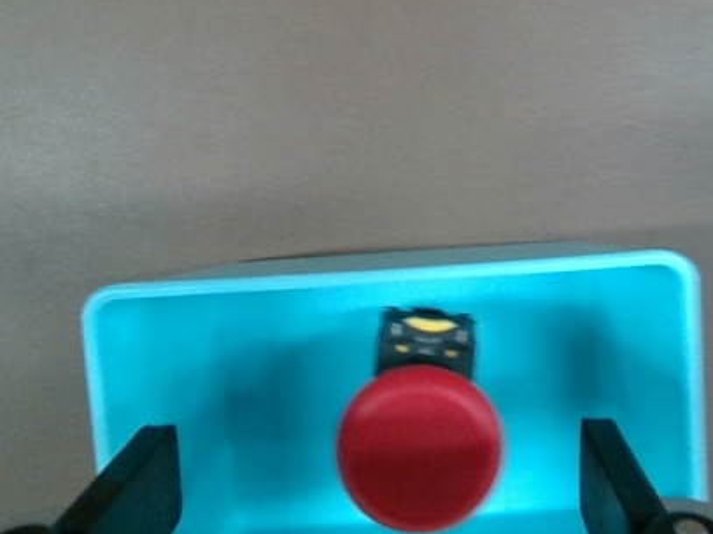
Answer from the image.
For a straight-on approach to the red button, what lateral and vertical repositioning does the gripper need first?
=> right by 0.3 inches, up by 0.3 inches
